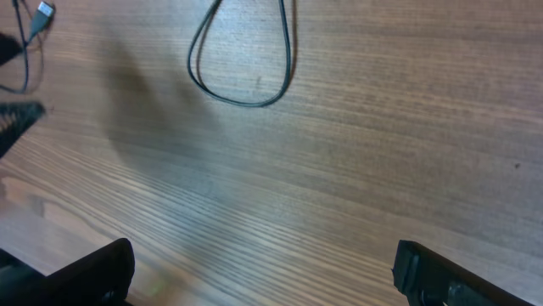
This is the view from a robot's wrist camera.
- Tell me the distance from the viewpoint to the point at (239, 219).
- The camera is separated from the point at (239, 219) by 29.2cm.
- What's the range from the camera to the point at (54, 217)?
- From where the picture was taken, the point at (54, 217) is about 46.1cm away.
- Estimate depth: the point at (87, 252).
- From the viewpoint of this photo, the point at (87, 252) is 44.3cm away.
- From where this photo was taken, how far away is the point at (139, 20)?
- The point at (139, 20) sits 28.5cm from the camera.
- The point at (492, 213) is how far from the point at (92, 119)?
- A string stretched from the point at (92, 119) to the point at (492, 213) would measure 43.0cm.
- Tell me how far into the scene the point at (170, 153) sits, measured from the camera.
- From the lens, the point at (170, 153) is about 31.1cm away.
